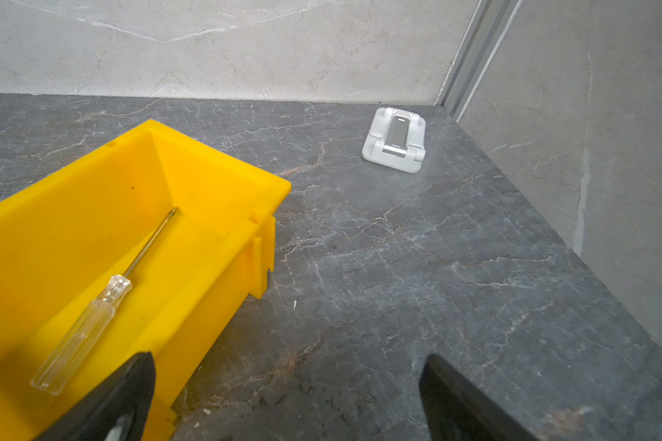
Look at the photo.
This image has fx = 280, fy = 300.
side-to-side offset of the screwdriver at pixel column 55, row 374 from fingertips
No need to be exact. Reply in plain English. The side-to-side move that centers the gripper on the screwdriver at pixel column 55, row 374 is 0.14 m to the left.
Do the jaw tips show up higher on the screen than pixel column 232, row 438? Yes.
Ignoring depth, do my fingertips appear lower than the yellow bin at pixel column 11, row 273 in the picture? Yes.
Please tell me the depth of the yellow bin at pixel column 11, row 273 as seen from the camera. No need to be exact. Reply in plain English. The yellow bin at pixel column 11, row 273 has a depth from the camera of 0.15 m.
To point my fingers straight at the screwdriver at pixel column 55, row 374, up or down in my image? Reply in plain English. The gripper, to aim squarely at the screwdriver at pixel column 55, row 374, must move in the image down.
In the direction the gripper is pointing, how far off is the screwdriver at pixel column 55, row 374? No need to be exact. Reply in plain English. Measured along the approach axis, the fingertips are short of the screwdriver at pixel column 55, row 374 by 0.04 m.
